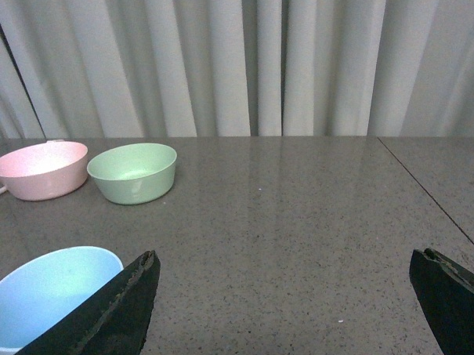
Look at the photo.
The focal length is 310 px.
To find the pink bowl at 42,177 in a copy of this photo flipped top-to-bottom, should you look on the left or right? left
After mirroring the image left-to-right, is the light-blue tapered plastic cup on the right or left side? right
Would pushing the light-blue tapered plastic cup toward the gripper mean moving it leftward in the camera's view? no
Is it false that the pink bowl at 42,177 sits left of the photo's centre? no
